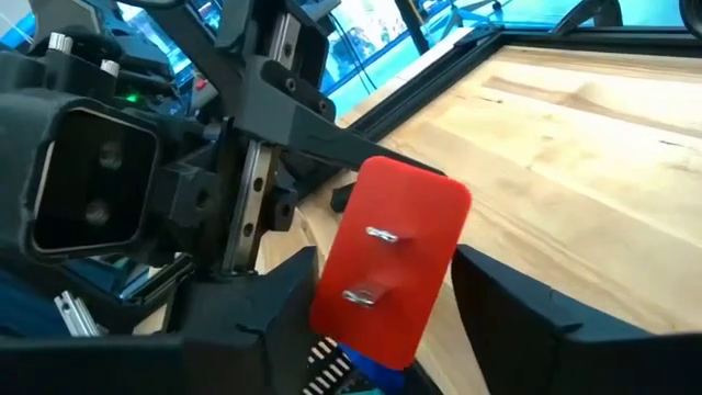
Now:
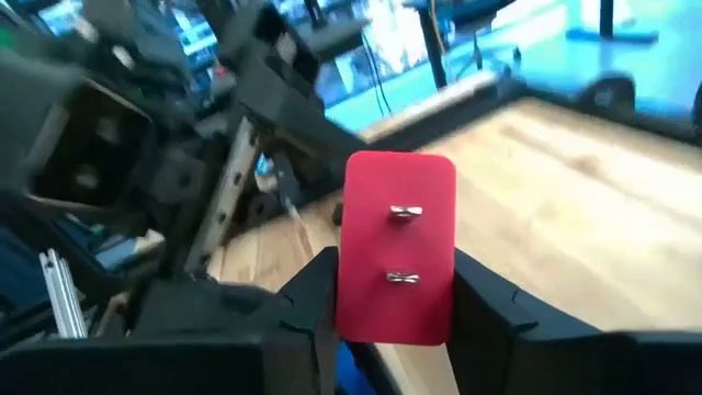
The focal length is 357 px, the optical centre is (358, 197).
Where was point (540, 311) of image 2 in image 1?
on the gripper
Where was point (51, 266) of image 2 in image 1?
[67, 307]
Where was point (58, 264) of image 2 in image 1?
[74, 305]
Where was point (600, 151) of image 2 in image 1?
[592, 82]
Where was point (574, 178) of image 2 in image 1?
[568, 114]
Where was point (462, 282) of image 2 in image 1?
on the gripper
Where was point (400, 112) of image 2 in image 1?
[384, 84]
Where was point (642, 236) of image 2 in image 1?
[649, 158]
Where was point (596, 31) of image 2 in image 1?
out of view
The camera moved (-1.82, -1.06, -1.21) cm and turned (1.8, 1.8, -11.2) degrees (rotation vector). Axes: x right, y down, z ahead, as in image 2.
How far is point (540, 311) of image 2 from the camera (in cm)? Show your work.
Same point in image 1: it moves with the camera, so can't triangulate
Depth ≈ 6.5 cm
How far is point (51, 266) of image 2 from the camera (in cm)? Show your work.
Same point in image 1: (67, 307)
Lens distortion: small
Without the rotation = (67, 307) rotated by (-1.8, -1.8, 11.2) degrees = (28, 260)
Parallax in x = 28 − 51 = -23 px
Pixels from centre = 28 − 358 = -330 px
Depth = (focal length × move right − pixels from centre × move ahead) ÷ parallax = (357 × (-1.82) − (-330) × (-1.21)) ÷ (-23) = (-649.74 − 399.3) ÷ (-23) = -1049.04 ÷ (-23) = 45.6 cm
